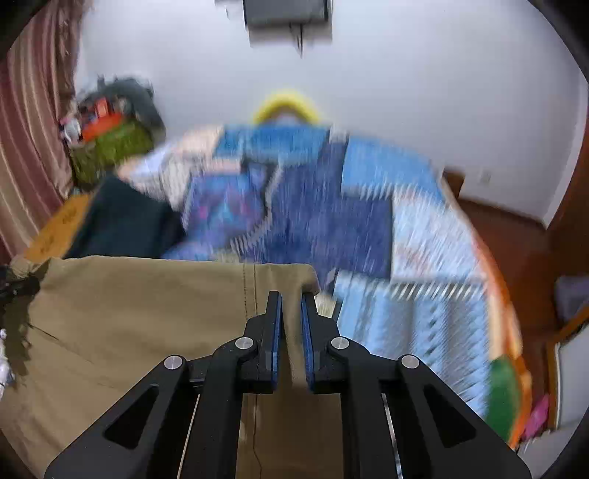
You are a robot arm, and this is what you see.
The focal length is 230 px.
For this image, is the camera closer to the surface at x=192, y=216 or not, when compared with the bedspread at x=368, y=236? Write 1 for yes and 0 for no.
0
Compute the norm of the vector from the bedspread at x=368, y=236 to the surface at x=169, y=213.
31.5 cm
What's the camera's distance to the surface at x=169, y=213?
33.7 cm
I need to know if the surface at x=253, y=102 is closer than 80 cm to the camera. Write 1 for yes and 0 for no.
0
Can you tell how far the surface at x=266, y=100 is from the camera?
109.8 cm
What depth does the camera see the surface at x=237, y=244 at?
30.3 cm
